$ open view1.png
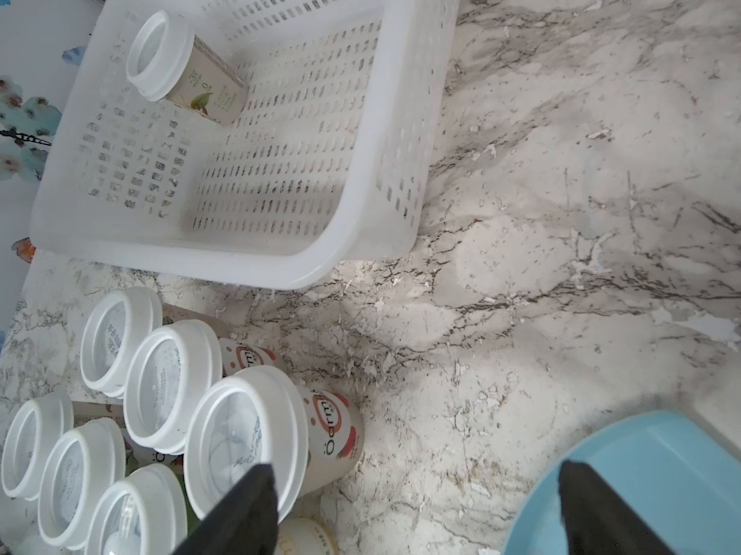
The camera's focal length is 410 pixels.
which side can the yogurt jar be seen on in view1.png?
Left
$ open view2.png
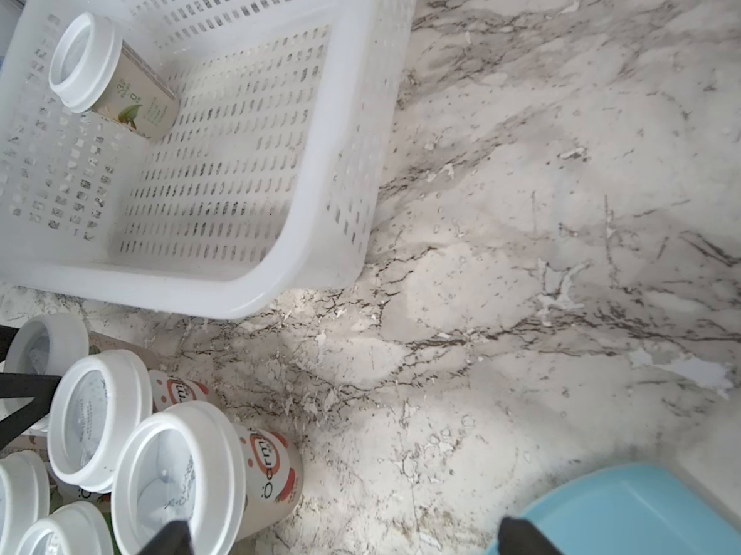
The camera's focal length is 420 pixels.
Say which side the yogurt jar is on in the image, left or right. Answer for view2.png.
Left
